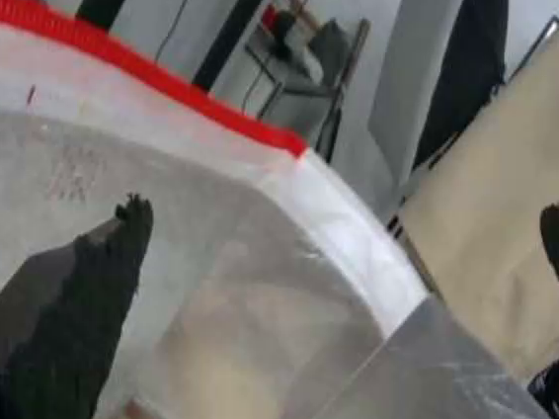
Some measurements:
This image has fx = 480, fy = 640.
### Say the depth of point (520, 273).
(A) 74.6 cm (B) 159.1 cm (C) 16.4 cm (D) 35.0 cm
(A)

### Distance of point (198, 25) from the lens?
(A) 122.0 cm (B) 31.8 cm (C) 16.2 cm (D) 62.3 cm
(A)

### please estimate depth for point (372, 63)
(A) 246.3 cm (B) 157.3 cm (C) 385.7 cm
(A)

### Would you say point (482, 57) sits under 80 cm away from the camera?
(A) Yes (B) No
(B)

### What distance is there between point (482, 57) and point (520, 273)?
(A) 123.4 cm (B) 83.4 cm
(B)

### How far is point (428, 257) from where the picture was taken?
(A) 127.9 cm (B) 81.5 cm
(B)

